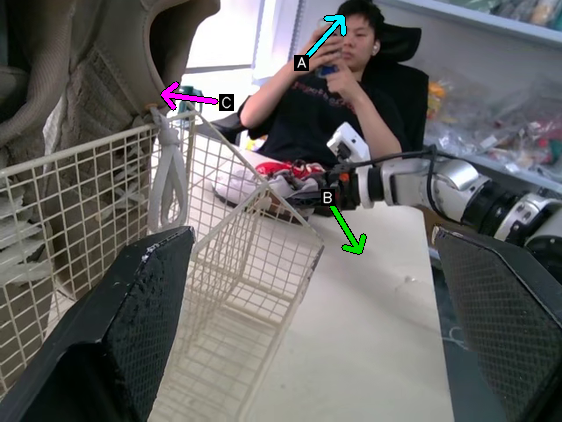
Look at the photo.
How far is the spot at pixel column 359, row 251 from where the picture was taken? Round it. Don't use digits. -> fifty-one centimetres
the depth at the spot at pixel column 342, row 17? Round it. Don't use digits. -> one hundred twenty centimetres
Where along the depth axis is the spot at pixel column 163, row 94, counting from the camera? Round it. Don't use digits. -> twenty-two centimetres
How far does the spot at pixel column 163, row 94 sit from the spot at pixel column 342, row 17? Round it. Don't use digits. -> one hundred eighteen centimetres
